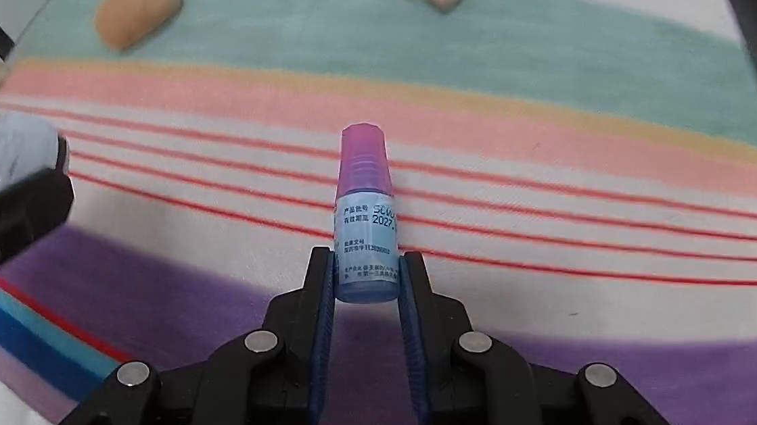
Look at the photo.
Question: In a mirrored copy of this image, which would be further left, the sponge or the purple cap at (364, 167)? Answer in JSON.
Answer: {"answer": "the purple cap"}

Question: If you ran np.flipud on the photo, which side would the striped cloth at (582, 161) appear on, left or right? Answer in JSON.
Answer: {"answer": "right"}

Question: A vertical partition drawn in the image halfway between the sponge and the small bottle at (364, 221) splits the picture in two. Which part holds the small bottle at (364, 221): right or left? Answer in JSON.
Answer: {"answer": "right"}

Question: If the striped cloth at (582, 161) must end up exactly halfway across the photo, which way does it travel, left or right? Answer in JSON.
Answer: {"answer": "left"}

